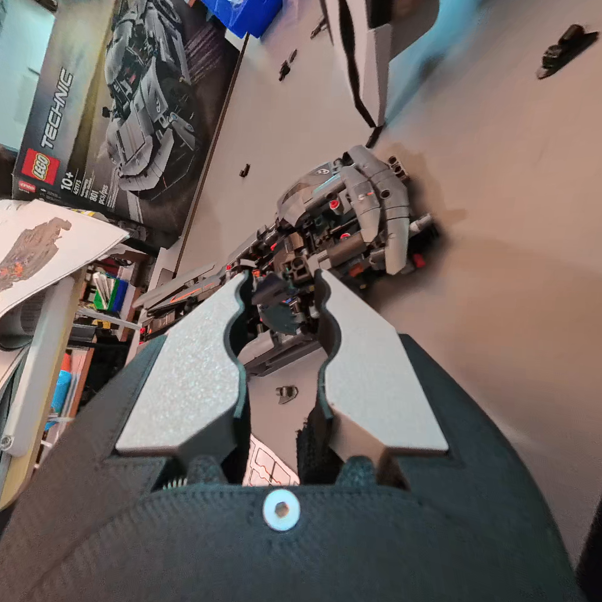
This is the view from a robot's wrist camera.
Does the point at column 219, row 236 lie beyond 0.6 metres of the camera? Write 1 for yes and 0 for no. 0
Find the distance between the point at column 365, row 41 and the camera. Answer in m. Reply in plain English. The camera depth at the point at column 365, row 41 is 0.200 metres.
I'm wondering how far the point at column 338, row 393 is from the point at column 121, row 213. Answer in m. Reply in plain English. From the point at column 121, row 213 to the point at column 338, row 393 it is 0.584 metres.
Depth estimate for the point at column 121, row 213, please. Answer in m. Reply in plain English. The distance from the camera to the point at column 121, row 213 is 0.516 metres.
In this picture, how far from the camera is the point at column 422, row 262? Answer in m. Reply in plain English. The point at column 422, row 262 lies at roughly 0.192 metres from the camera.
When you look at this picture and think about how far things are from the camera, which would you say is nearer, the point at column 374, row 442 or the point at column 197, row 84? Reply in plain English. Between the point at column 374, row 442 and the point at column 197, row 84, the one closer to the camera is the point at column 374, row 442.
